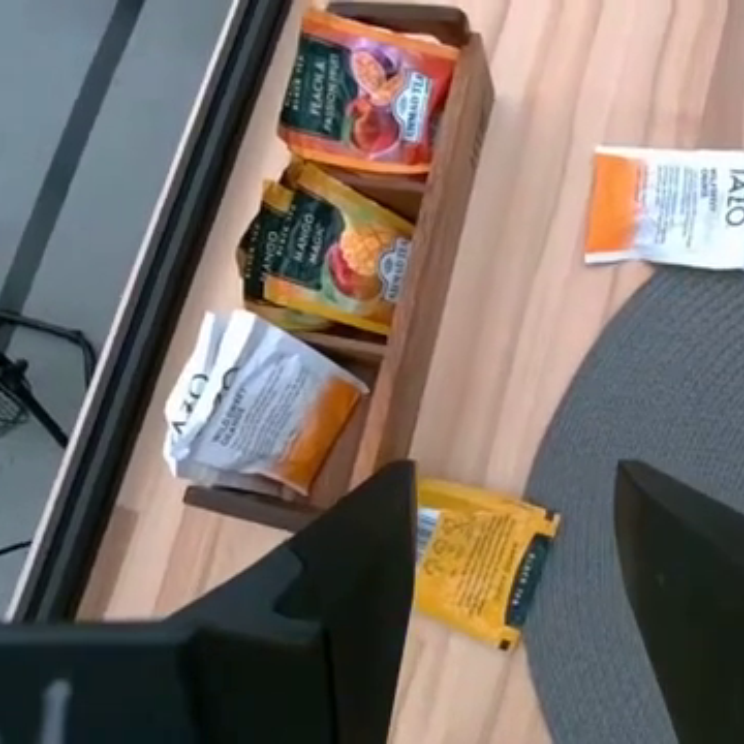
With respect to the gripper, is the wooden tray @ (x=422, y=249) located on the left or on the right?

Left.

Is the gripper going to be short of the wooden tray @ (x=422, y=249) even after moving 20in in the direction it points? (yes/no)

No.

